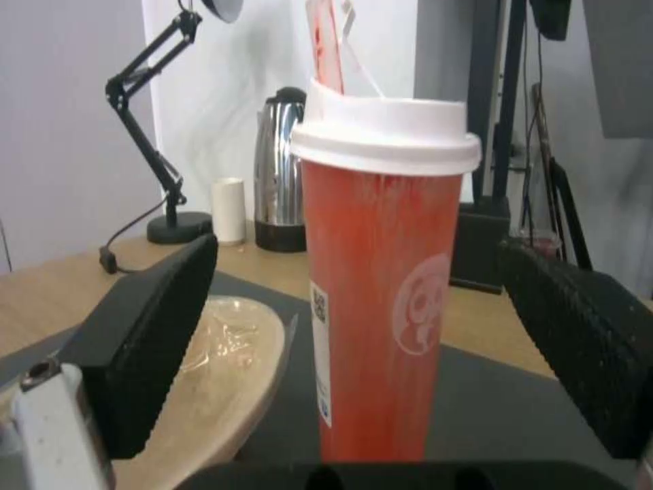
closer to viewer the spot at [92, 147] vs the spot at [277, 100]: The spot at [277, 100].
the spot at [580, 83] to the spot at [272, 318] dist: 272.4 centimetres.
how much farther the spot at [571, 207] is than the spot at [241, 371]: 166.7 centimetres.
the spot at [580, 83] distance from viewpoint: 218.4 centimetres.
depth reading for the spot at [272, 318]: 27.1 centimetres.
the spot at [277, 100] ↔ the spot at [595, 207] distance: 259.7 centimetres.
